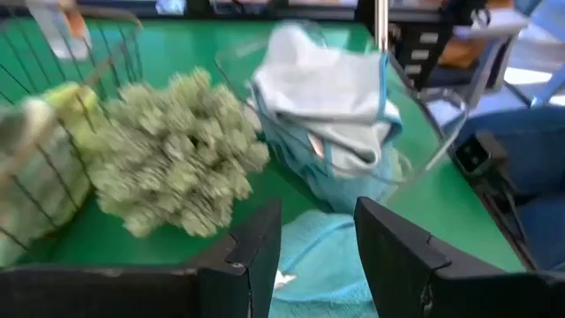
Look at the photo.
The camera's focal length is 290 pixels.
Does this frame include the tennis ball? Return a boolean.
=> False
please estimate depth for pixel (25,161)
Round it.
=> Roughly 0.20 m
